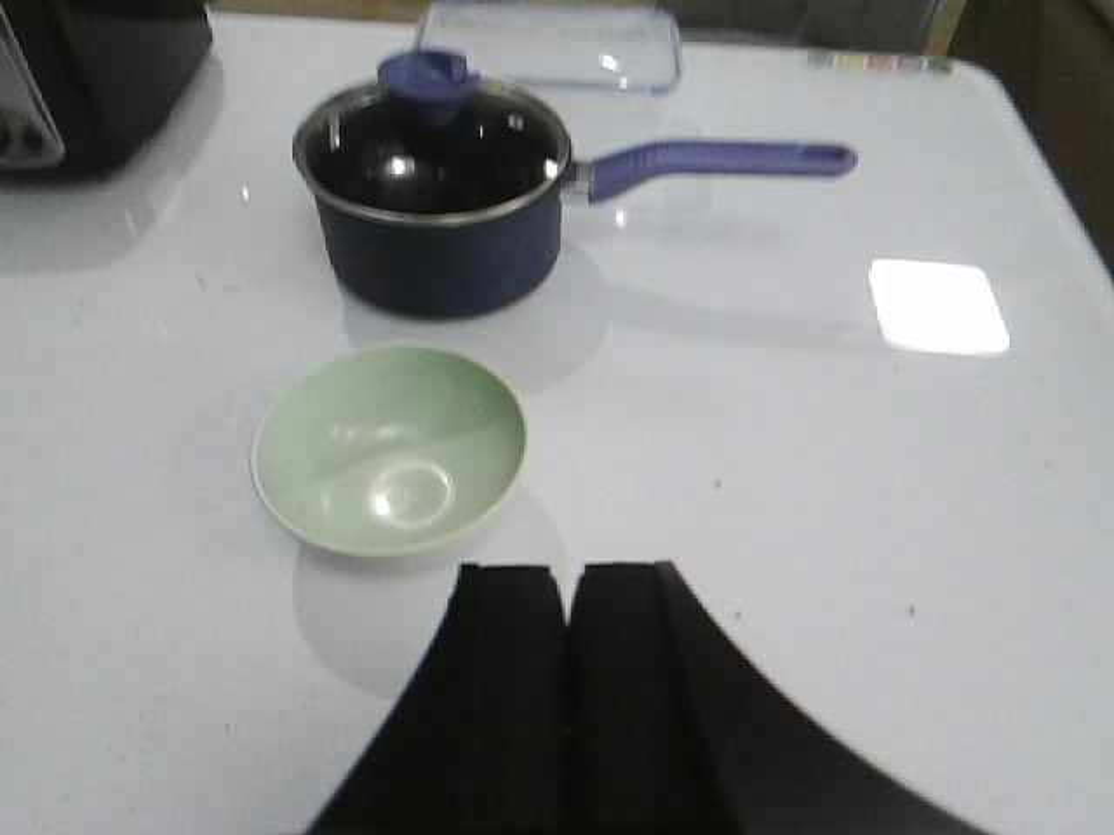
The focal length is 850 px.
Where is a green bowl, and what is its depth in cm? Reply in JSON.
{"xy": [392, 447], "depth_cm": 50.1}
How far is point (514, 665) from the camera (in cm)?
9.2
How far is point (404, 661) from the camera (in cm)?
41.4
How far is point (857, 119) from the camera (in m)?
0.77
